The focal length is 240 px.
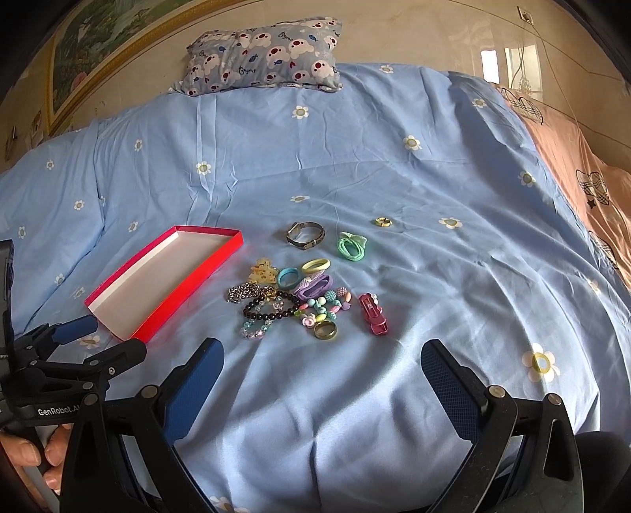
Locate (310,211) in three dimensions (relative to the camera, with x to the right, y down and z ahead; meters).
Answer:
(-0.020, -0.120, 0.482)

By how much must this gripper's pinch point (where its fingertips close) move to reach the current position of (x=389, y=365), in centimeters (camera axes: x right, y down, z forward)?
(5.7, 4.3, 5.9)

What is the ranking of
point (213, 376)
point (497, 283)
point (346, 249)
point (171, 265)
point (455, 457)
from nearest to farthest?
point (213, 376) < point (455, 457) < point (497, 283) < point (346, 249) < point (171, 265)

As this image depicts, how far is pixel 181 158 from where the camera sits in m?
0.591

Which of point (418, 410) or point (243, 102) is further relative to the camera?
point (243, 102)

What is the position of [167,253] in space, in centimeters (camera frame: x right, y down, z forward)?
(-32.6, -3.6, 44.0)

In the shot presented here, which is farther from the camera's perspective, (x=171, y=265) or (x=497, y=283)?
(x=171, y=265)

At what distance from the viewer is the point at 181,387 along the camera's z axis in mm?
67

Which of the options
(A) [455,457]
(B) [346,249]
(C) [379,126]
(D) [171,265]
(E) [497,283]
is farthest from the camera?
(C) [379,126]

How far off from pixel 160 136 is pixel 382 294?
0.807 meters

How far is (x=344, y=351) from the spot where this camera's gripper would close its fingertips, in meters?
0.094

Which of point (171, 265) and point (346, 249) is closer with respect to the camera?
point (346, 249)

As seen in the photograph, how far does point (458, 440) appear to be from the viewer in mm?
130

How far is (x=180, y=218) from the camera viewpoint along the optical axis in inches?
23.79

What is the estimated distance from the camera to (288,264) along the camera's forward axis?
1.163 ft

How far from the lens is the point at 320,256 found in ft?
1.157

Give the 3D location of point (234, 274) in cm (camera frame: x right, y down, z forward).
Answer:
(-13.2, 0.5, 35.7)

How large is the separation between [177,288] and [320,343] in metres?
0.219

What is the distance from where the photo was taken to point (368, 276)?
0.308 meters

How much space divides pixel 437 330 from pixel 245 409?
0.189 metres

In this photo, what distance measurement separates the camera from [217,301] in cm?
30.4

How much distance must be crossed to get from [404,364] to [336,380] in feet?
0.197

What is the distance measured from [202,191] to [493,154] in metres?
0.810

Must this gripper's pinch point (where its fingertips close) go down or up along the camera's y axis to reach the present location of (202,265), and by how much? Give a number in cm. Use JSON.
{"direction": "up", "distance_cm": 4.4}

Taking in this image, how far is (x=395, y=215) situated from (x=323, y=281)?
9.07 inches

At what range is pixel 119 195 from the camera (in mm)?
641

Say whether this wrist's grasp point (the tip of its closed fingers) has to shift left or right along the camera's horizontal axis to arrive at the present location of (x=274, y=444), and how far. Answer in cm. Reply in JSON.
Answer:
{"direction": "left", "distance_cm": 3.6}
